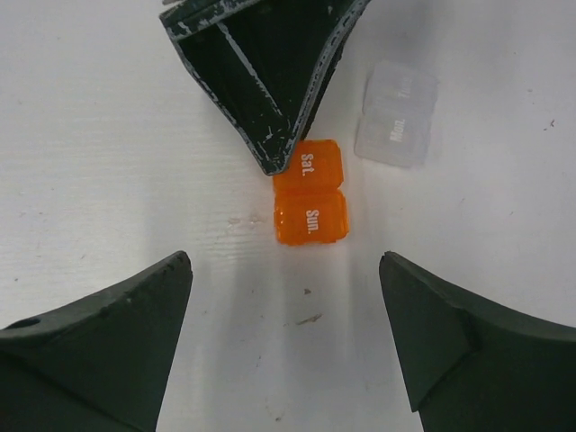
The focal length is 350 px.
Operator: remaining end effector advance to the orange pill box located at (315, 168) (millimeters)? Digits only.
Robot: 64
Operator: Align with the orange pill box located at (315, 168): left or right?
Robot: right
